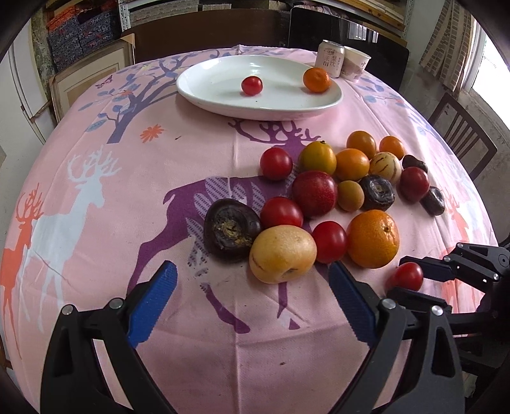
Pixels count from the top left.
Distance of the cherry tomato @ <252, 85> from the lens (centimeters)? Roughly 23.9 cm.
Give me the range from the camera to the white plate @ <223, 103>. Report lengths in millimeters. Roughly 184 mm.
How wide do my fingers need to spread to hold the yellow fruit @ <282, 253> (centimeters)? Roughly 4.2 cm.
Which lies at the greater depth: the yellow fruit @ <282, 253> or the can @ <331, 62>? The can.
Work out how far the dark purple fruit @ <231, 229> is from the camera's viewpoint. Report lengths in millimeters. Roughly 134 mm.
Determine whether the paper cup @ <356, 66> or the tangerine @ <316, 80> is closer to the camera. The tangerine.
